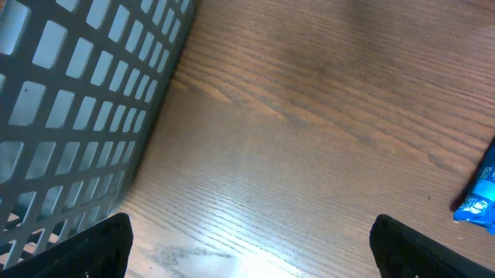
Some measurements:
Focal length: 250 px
1. please estimate depth for the blue packet at (475, 211)
Measure in metres. Answer in a sentence.
From where the picture was taken, the blue packet at (475, 211) is about 0.266 m away.
2. I need to line up with the blue packet at (475, 211). How far sideways? Measure in metres. Answer in a sentence.
Measured left/right from the fingertips, the blue packet at (475, 211) sits 0.242 m to the right.
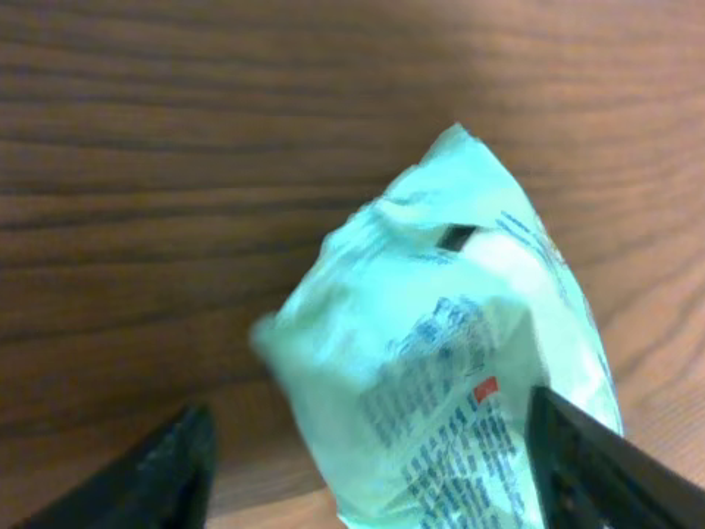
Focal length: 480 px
3. please estimate depth for the package at (434, 318)
Measure in metres. Answer in a sentence.
From where the picture was taken, the package at (434, 318) is about 0.089 m away.
4. I need to line up with the package at (434, 318). How far sideways? Measure in metres. Answer in a sentence.
Measured left/right from the fingertips, the package at (434, 318) sits 0.015 m to the right.
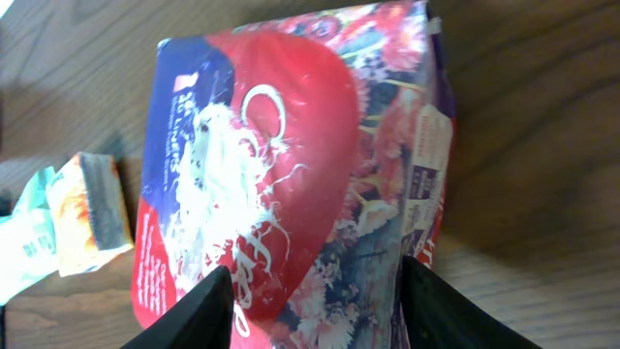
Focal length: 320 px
5. please estimate depth for the package at (84, 193)
Measure in metres. Answer in a sentence.
From where the picture was taken, the package at (84, 193) is about 0.201 m away.
6. I need to line up with the package at (84, 193). How far sideways? Measure in metres. Answer in a sentence.
Measured left/right from the fingertips, the package at (84, 193) sits 0.144 m to the left.
